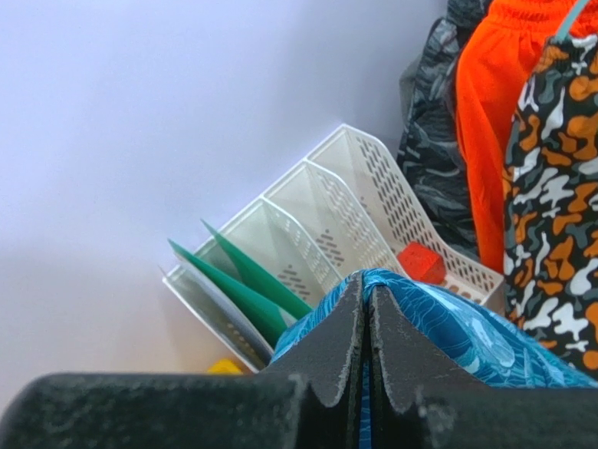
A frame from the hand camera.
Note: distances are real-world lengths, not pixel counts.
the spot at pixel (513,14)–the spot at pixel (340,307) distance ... 46.3 centimeters
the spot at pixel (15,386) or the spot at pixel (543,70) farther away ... the spot at pixel (15,386)
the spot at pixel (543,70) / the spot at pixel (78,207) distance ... 50.6 centimeters
